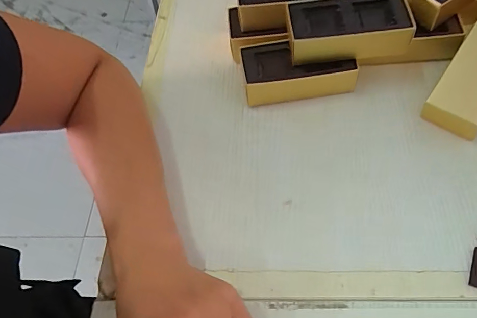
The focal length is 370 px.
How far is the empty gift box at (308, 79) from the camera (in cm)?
37.8
